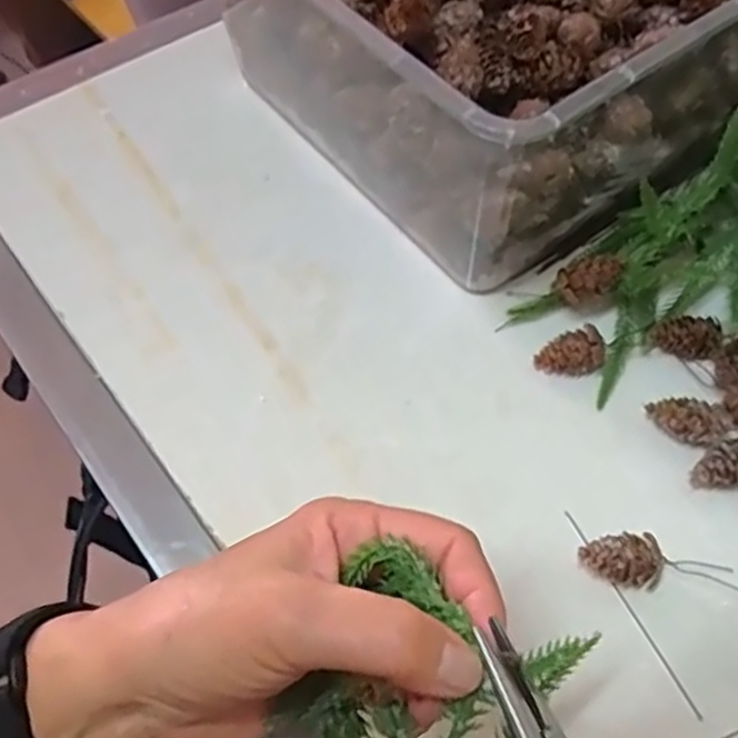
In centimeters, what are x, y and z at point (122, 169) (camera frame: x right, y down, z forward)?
(-15.0, -12.2, 48.1)

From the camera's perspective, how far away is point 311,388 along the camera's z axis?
1.364 feet

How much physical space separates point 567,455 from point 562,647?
16.9cm

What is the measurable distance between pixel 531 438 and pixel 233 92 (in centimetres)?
32.0

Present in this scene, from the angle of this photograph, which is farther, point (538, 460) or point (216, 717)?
point (538, 460)

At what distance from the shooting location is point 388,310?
44.2cm

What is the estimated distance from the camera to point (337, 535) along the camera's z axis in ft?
0.829

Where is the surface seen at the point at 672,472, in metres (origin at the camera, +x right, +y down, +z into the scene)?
(0.151, 0.051, 0.386)

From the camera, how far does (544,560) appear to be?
361 millimetres

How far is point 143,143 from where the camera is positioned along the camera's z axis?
51.6 centimetres

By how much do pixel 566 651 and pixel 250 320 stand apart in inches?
10.34

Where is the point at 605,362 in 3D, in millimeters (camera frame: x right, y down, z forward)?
(123, -3, 404)

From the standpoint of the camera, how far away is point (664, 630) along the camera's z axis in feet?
1.132

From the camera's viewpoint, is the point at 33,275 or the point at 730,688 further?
the point at 33,275

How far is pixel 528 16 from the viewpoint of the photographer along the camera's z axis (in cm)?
39.4

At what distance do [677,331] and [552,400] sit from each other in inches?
2.93

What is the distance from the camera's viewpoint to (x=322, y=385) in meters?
0.417

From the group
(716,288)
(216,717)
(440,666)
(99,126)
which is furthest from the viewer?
(99,126)

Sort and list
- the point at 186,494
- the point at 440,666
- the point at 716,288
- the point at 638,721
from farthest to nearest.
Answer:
1. the point at 716,288
2. the point at 186,494
3. the point at 638,721
4. the point at 440,666

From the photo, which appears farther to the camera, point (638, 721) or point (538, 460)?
point (538, 460)

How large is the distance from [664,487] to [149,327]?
281mm

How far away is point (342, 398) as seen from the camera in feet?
1.355

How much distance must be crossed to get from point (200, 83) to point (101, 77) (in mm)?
68
